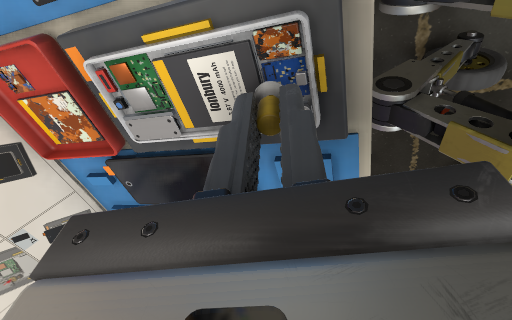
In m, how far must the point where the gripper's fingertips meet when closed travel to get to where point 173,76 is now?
0.082

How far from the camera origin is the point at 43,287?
0.203 feet

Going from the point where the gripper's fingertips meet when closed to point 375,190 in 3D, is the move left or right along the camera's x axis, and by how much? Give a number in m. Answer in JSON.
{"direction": "right", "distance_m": 0.019}

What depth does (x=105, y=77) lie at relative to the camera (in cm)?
20.3

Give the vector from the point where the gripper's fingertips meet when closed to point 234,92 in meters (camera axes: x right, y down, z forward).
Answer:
(-0.023, -0.016, 0.038)

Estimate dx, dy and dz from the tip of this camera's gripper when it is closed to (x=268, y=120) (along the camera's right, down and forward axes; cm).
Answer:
(-0.2, 1.1, -1.6)

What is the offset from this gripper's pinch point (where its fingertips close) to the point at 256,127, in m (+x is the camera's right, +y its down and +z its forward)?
(-0.008, 0.014, -0.013)

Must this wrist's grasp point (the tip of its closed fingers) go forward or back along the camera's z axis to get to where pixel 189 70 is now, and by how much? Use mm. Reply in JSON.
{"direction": "forward", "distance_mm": 34}

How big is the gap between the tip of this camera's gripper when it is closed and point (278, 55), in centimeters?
3.6

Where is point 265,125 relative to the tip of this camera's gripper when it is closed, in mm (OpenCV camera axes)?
(-3, 13, -14)

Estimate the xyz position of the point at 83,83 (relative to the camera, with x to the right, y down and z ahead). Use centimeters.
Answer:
(-15.5, -6.9, 24.2)

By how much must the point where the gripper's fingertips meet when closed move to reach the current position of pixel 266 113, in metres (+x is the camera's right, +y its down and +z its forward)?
(-0.003, 0.008, -0.017)

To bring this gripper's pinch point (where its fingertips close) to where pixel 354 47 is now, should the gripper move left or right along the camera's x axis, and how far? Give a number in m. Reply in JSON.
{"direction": "right", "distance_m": 0.057}

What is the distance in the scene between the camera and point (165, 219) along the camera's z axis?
70 mm

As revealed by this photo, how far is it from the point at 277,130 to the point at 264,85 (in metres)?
0.031

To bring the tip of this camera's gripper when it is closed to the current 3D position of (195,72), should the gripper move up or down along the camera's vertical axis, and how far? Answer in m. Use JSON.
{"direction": "up", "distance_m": 0.029}

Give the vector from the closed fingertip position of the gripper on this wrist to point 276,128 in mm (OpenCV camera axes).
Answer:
(3, 15, -13)

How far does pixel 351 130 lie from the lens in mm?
220
